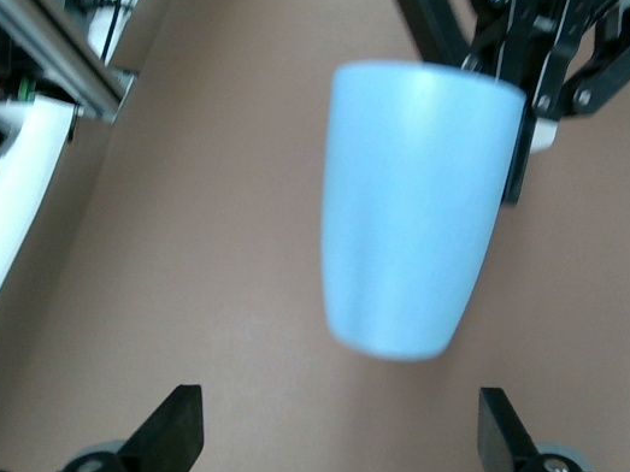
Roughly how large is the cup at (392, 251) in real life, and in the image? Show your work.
Real size ≈ 12.8 cm
Edges: (370, 354), (434, 65)
Size in pixels = √((434 − 370)² + (354 − 65)²) = 296 px
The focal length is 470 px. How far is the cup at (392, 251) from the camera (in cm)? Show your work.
Distance = focal length × real size / size in pixels = 470 × 12.8 / 296 = 20.3 cm
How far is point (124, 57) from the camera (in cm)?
60.7
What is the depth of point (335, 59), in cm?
63.6
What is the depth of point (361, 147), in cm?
19.7
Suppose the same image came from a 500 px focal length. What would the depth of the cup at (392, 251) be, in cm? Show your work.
Distance = focal length × real size / size in pixels = 500 × 12.8 / 296 = 21.6 cm
